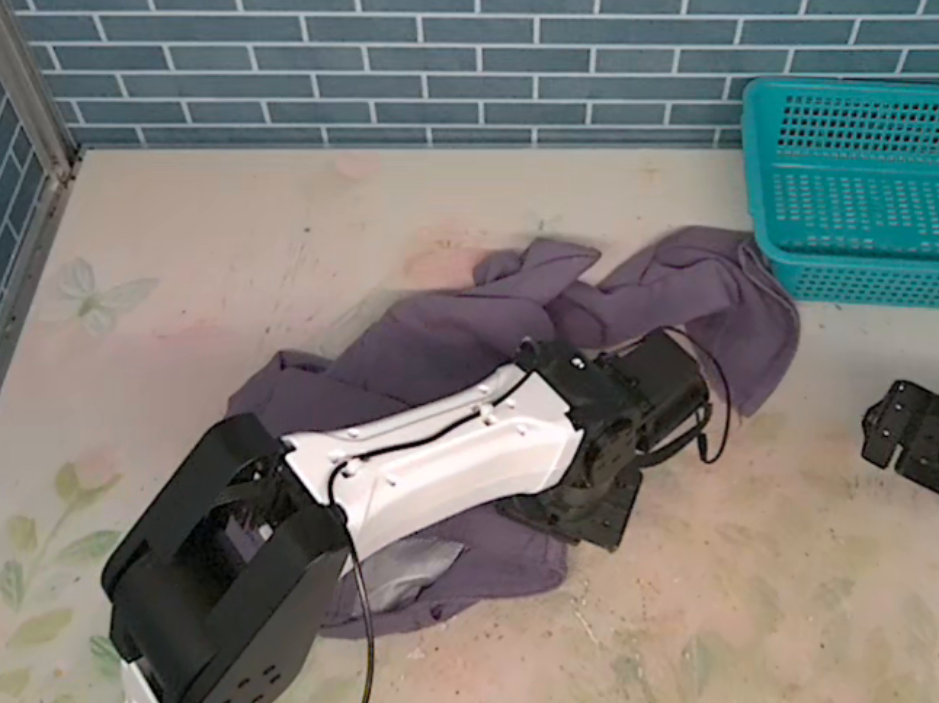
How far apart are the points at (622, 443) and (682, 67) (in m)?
0.621
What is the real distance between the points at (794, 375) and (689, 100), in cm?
34.8
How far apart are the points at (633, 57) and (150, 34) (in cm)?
51.8
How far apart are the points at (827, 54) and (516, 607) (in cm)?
67.1
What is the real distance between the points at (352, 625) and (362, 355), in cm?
23.6
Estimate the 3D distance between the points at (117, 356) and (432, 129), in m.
0.435
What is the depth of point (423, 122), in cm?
124.8
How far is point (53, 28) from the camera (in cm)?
113.2
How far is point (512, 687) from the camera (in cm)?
85.5
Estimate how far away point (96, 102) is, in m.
1.216
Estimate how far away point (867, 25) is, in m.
1.138
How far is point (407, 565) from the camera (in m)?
0.897
